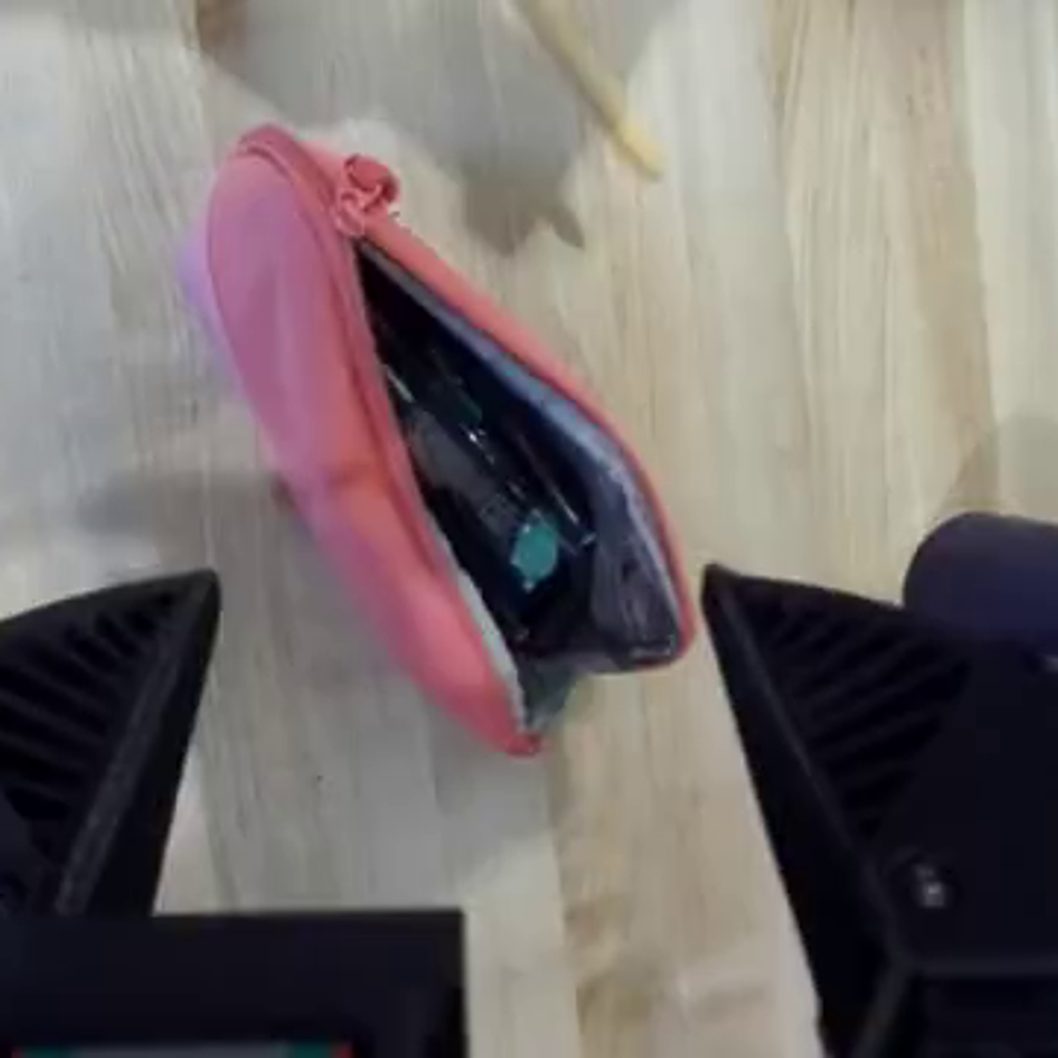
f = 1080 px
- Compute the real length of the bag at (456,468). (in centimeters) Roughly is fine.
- approximately 22 centimeters
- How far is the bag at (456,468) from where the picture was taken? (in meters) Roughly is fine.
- approximately 0.40 meters
